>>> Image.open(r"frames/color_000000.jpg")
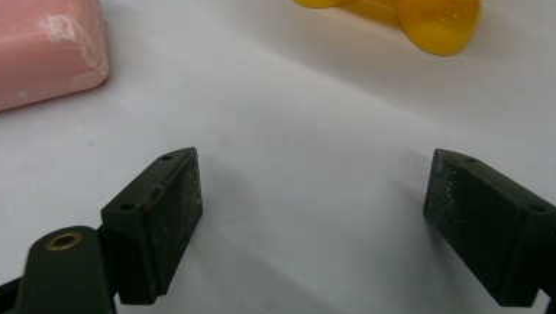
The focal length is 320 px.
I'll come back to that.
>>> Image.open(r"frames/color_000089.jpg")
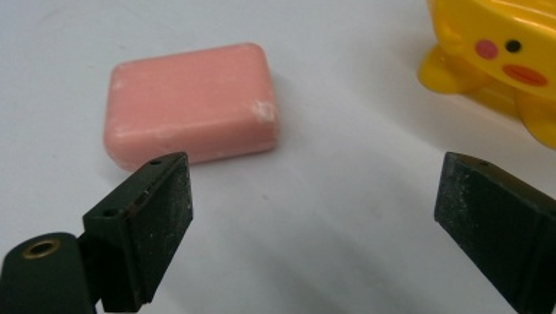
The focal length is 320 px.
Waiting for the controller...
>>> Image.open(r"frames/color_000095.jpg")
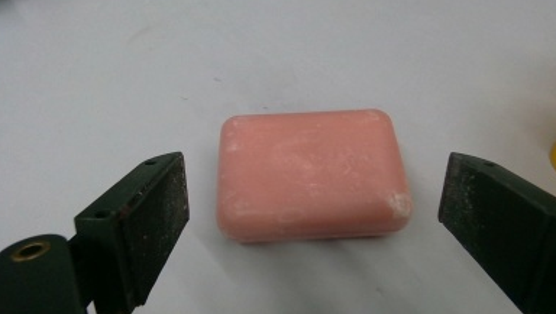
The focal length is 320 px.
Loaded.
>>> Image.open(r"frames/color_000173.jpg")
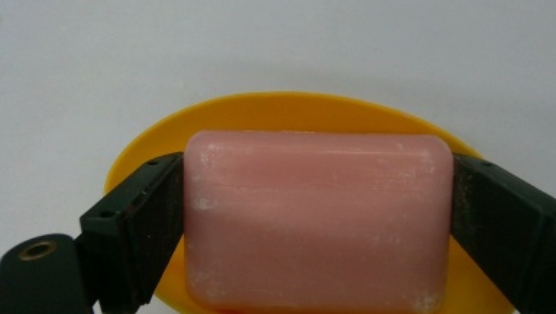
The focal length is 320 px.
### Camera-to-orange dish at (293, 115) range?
It's 10.8 cm away.

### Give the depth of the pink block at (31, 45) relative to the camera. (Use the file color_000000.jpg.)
10.4 cm, roughly.

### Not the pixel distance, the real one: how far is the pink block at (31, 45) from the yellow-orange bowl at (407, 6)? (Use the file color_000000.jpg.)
Estimated: 14.3 cm.

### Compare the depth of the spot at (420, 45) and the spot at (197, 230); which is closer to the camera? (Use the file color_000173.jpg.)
The spot at (197, 230), by the look of it.

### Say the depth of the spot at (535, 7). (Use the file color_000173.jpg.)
Around 17.1 cm.

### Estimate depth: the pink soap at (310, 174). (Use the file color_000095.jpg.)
I'd estimate 12.4 cm.

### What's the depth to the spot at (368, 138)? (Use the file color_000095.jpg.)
Somewhere near 13.1 cm.

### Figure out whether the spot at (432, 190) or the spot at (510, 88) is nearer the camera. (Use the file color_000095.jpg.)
The spot at (432, 190).

